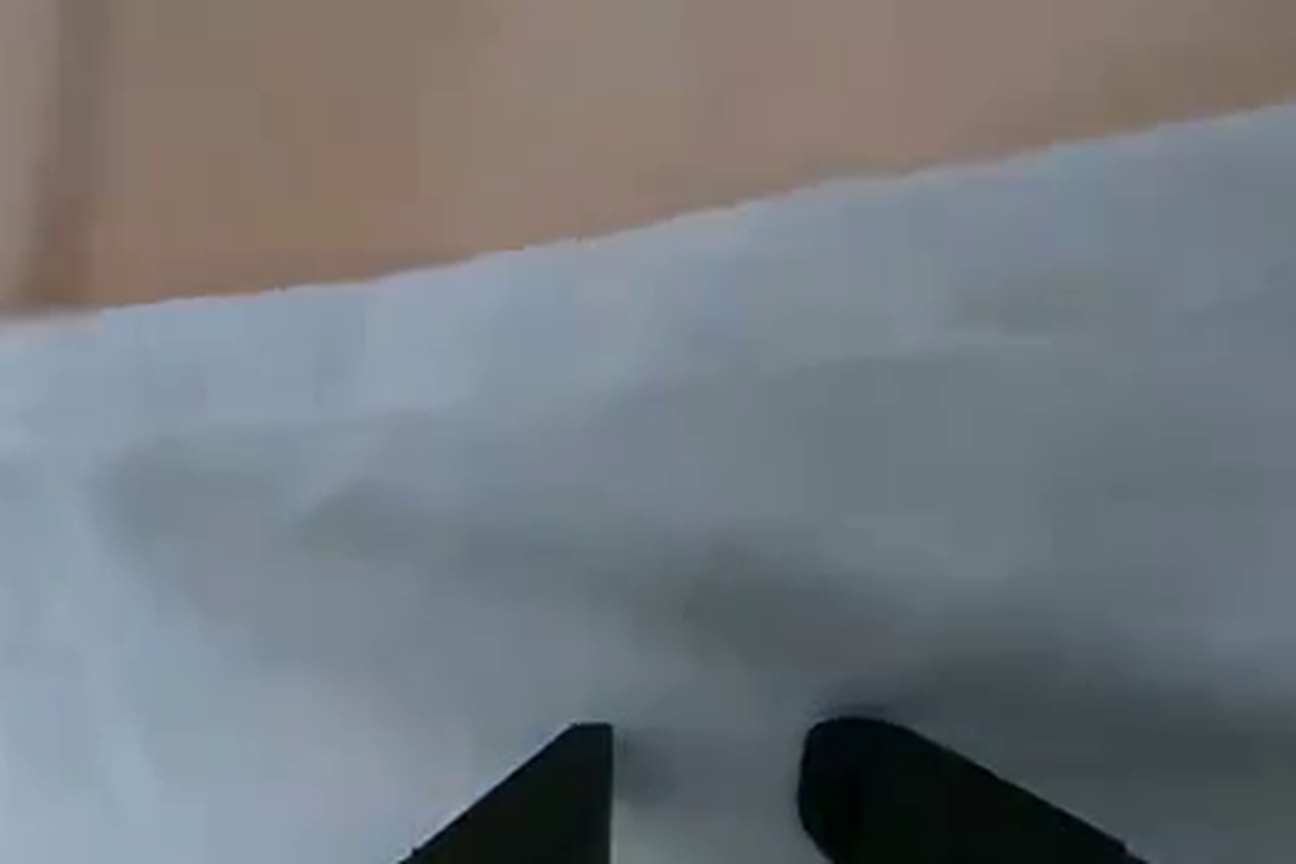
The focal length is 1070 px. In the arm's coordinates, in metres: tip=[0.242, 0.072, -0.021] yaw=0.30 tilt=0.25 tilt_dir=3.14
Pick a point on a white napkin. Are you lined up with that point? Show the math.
White napkin: pixel (1126, 453)
Where the gripper would land: (739, 769)
Error right in the image ≈ 0.032 m
Error up in the image ≈ 0.035 m
Image right, in the arm's axes = (cos(yaw), sin(yaw)) = (cos(0.30), sin(0.30)) = (0.955, 0.296)
Image up, in the arm's axes = (-sin(yaw), cos(yaw)) = (-0.296, 0.955)
Move = error right × image right + error up × image up = 0.032 × (0.955, 0.296) + 0.035 × (-0.296, 0.955) = (0.020, 0.043) m
New position = tip + move = (0.242, 0.072) + (0.020, 0.043) = (0.262, 0.115) m
Distance to move = √(0.020² + 0.043²) = 0.047 m
Lined up (within 0.02 m)? 0.047 ≥ 0.02, so no
